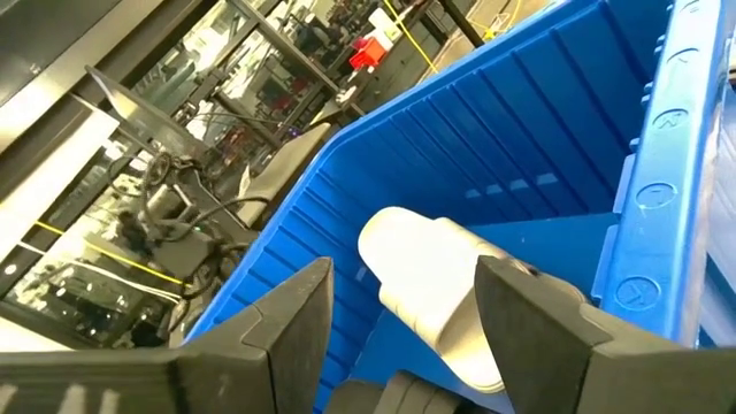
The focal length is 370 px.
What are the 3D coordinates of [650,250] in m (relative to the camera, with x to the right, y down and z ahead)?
(0.076, 0.011, 0.098)

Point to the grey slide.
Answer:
(432,286)

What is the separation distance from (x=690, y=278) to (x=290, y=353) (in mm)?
96

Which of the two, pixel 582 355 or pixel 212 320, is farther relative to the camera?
pixel 212 320

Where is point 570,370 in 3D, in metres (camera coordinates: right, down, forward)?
(0.035, 0.028, 0.063)

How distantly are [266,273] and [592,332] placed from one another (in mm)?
413

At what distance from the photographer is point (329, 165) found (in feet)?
1.592

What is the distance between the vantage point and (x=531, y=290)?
0.262ft

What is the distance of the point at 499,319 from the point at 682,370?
1.86 inches

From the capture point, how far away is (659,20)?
0.695 ft

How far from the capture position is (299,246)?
462 millimetres

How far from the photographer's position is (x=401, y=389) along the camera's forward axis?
1.037 feet

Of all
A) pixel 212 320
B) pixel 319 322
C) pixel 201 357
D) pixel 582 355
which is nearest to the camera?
pixel 201 357

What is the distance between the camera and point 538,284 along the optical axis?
0.272 feet

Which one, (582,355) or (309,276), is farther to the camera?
(309,276)

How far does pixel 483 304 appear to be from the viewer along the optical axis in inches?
3.89

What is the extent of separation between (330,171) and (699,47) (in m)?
0.389

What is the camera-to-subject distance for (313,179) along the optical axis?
1.571ft
